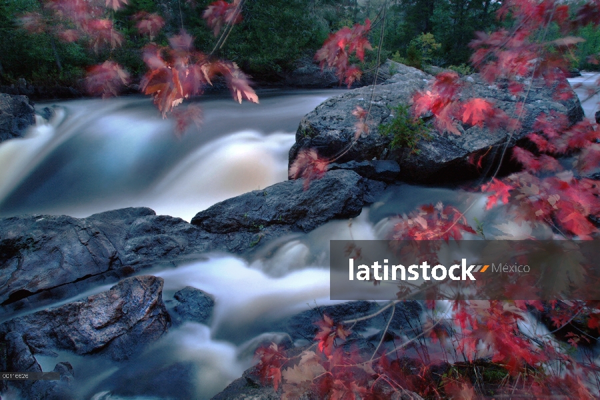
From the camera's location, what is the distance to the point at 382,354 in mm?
2375

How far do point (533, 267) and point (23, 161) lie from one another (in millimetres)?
8079

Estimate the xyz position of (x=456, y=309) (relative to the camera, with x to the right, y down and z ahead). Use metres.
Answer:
(1.12, 0.78, 2.40)

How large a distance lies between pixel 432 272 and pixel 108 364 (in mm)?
2842

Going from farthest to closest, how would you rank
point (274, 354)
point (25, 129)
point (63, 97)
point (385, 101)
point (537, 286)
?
point (63, 97) → point (25, 129) → point (385, 101) → point (274, 354) → point (537, 286)

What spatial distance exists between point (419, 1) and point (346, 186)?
331 inches

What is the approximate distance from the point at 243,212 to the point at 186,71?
9.64 feet

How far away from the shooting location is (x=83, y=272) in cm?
364

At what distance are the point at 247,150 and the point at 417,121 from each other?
319cm

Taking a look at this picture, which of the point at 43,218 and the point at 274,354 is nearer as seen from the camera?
the point at 274,354

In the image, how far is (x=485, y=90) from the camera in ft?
19.2

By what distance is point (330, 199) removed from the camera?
15.2 feet

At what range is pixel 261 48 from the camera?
10273 mm

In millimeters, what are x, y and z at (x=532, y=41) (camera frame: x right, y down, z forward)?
(1810, -1233, 2604)

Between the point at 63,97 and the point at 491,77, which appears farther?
the point at 63,97

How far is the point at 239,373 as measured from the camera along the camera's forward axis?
2.79 m

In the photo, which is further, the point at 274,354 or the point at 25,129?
the point at 25,129

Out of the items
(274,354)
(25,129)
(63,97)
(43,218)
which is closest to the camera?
(274,354)

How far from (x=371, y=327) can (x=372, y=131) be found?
3223 mm

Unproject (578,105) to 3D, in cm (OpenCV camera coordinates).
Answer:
(453, -155, 544)

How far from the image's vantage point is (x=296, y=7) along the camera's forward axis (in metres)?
9.68

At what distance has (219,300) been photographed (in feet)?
11.8

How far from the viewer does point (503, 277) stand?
2.23m
